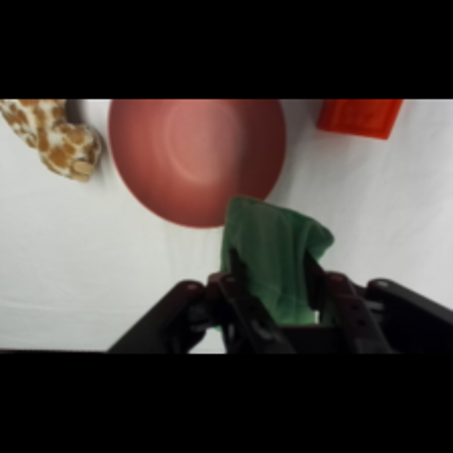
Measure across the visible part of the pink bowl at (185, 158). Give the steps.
True span ≈ 17.4 cm
Opposite edges: (116, 163), (282, 163)
Span in the image = 282 - 116 = 166 px
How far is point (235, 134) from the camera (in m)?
0.285
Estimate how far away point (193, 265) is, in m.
0.368
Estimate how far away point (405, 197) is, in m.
0.289
